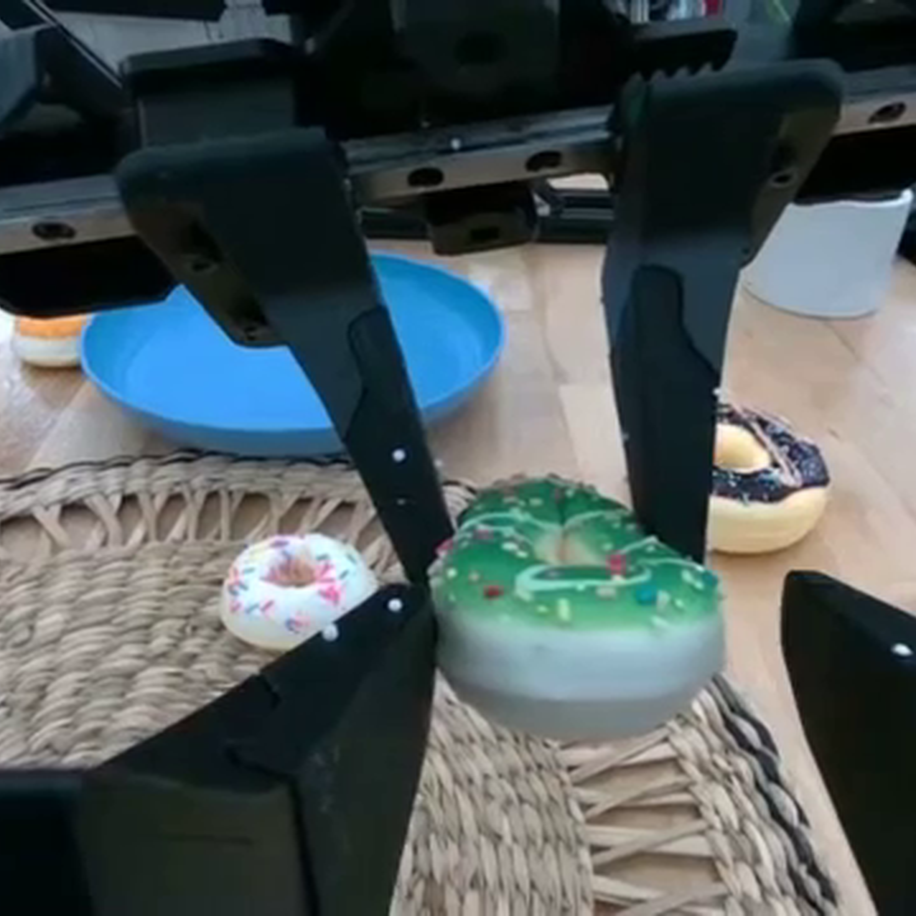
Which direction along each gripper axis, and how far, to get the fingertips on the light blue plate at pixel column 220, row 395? The gripper should go 15.9 cm to the left, 4.6 cm down and 27.5 cm forward.
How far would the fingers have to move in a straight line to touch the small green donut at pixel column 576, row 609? It's 1.4 cm.
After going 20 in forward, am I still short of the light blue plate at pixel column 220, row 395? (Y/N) N
